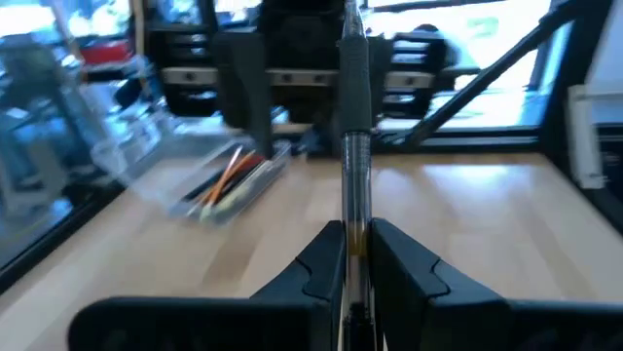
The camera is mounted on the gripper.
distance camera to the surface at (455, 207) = 17.0 inches
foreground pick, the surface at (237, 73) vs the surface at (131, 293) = The surface at (237, 73)
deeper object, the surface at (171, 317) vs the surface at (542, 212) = The surface at (542, 212)
